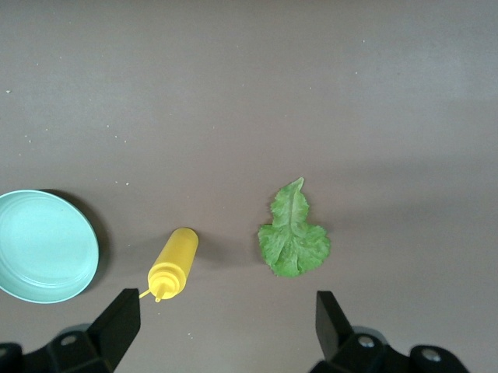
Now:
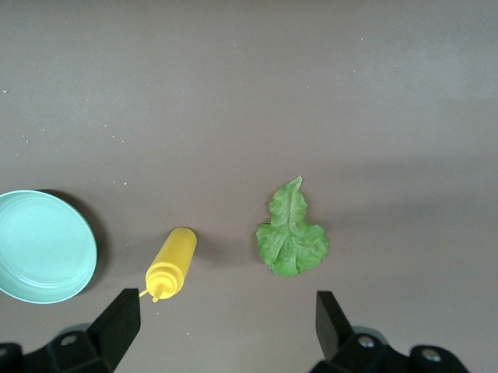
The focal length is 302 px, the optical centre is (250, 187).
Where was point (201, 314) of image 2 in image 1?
[202, 314]
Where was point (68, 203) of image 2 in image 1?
[70, 203]
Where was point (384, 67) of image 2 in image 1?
[385, 68]
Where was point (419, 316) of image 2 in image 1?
[420, 317]
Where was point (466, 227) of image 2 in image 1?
[467, 228]
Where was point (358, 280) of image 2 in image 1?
[359, 281]
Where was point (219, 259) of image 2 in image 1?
[220, 260]
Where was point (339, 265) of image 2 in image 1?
[340, 266]
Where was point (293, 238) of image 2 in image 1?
[295, 238]
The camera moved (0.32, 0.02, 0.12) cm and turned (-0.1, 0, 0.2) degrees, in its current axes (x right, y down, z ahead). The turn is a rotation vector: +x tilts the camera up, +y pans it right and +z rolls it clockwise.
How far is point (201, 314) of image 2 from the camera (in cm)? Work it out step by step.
Same point in image 1: (202, 314)
Lens distortion: small
With the camera's turn undone = (202, 314) rotated by (0.1, 0, -0.2) degrees = (202, 314)
Disparity in x = 202 − 201 = 1 px, too small to triangulate
Depth ≈ 54.0 cm
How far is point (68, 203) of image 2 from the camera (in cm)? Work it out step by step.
Same point in image 1: (70, 203)
Lens distortion: small
With the camera's turn undone = (70, 203) rotated by (0.1, 0, -0.2) degrees = (70, 203)
Disparity in x = 70 − 68 = 2 px, too small to triangulate
Depth ≈ 47.3 cm
